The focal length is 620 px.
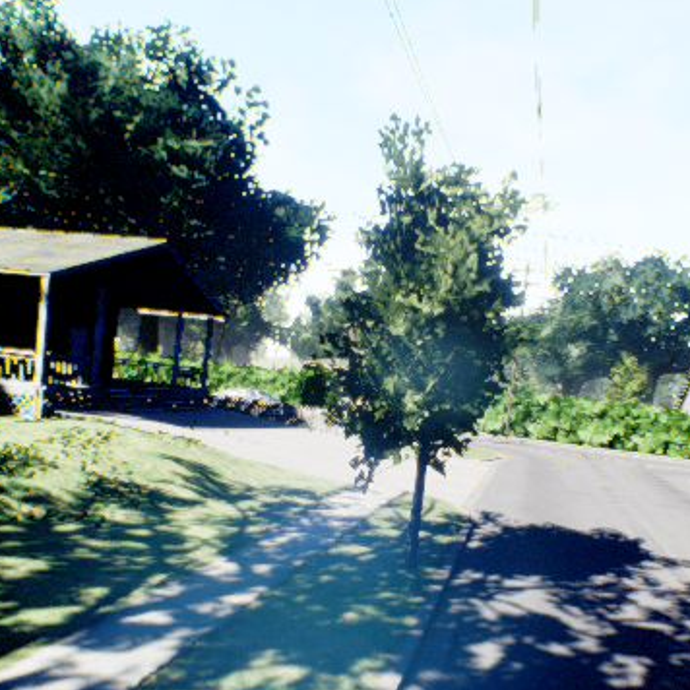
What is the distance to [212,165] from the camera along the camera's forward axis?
219 feet

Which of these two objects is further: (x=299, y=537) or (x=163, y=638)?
(x=299, y=537)

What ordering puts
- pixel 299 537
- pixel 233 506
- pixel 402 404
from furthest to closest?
1. pixel 233 506
2. pixel 299 537
3. pixel 402 404

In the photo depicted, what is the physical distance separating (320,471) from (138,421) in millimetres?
6967

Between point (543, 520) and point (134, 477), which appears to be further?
point (543, 520)

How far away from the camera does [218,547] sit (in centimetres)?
987

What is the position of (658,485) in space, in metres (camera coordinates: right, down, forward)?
(12.98, 5.86, 24.23)

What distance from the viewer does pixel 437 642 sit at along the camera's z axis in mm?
6848

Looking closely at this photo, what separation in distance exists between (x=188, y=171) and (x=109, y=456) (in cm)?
5761

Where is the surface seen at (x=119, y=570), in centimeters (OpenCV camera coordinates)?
(-307, 312, 837)

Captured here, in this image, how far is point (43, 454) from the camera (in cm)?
1291

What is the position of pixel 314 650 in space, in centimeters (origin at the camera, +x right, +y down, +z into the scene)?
(-31, 320, 614)

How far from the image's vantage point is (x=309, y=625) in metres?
6.78

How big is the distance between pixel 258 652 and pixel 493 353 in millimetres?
5034

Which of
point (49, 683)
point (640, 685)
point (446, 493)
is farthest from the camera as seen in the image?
point (446, 493)

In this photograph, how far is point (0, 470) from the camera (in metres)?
11.2

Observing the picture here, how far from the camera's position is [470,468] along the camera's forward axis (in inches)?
913

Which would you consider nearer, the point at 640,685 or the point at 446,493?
the point at 640,685

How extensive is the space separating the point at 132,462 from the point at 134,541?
4.34 metres

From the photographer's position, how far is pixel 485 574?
31.8 ft

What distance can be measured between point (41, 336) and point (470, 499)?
13.9m

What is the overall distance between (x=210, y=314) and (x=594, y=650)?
24782 millimetres

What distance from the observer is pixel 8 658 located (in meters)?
5.51
